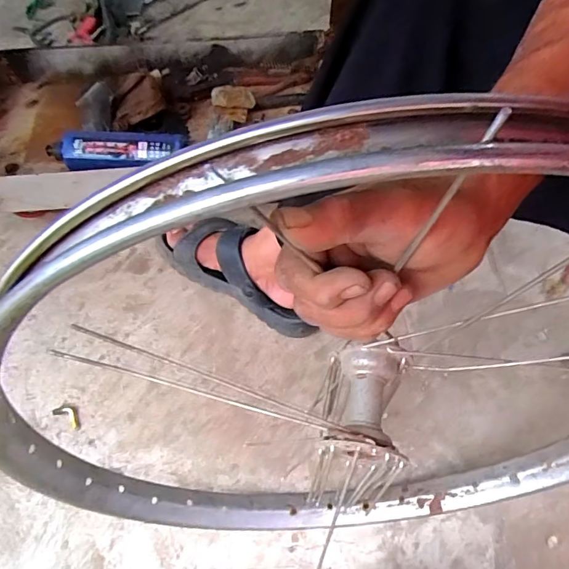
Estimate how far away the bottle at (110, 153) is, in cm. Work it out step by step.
Edge pixels: (50, 151), (188, 143)
Actual size ≈ 20.3 cm
Size in the image = √((188 - 50)² + (151 - 143)²) = 138 px
Focal length ≈ 450 px
Depth = focal length · actual size / size in the image = 450 · 20.3 / 138 = 66.2 cm
